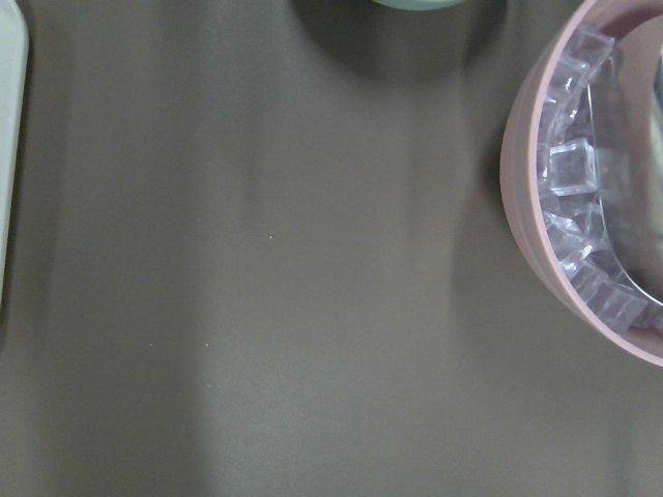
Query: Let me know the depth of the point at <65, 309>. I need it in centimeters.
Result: 27.8
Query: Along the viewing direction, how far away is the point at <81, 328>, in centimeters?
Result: 27.9
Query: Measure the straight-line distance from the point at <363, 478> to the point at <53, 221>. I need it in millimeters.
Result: 244
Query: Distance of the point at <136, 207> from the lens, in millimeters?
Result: 279
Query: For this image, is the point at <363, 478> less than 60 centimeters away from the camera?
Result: Yes
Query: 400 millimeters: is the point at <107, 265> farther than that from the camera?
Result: No
